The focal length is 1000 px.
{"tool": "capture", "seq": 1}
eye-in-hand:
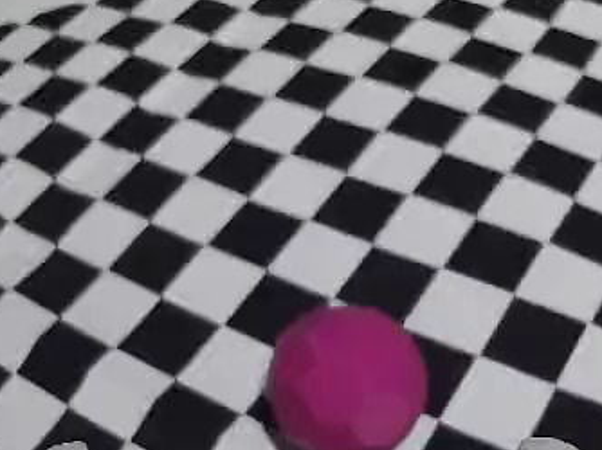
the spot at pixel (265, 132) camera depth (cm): 29.9
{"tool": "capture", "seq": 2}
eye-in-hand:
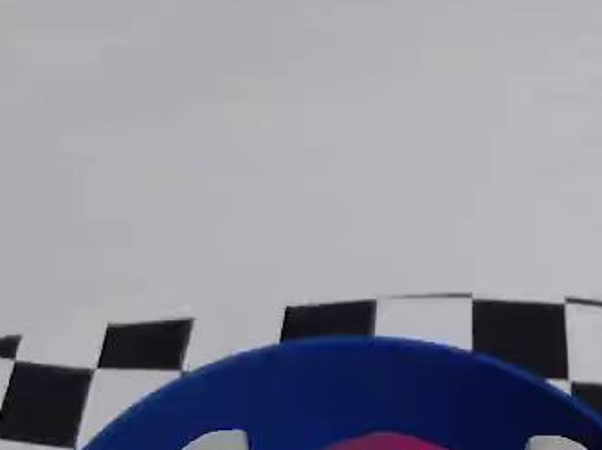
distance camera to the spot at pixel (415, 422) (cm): 16.6
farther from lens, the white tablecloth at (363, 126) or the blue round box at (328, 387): white tablecloth
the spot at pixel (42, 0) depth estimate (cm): 32.8
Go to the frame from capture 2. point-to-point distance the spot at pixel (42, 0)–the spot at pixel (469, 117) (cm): 16.5
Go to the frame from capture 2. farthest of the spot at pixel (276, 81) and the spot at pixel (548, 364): spot at pixel (276, 81)
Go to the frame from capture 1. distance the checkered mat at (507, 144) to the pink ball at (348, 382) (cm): 11.6
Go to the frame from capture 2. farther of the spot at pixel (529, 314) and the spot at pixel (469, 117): spot at pixel (469, 117)
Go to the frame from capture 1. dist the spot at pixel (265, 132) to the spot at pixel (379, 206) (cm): 4.9
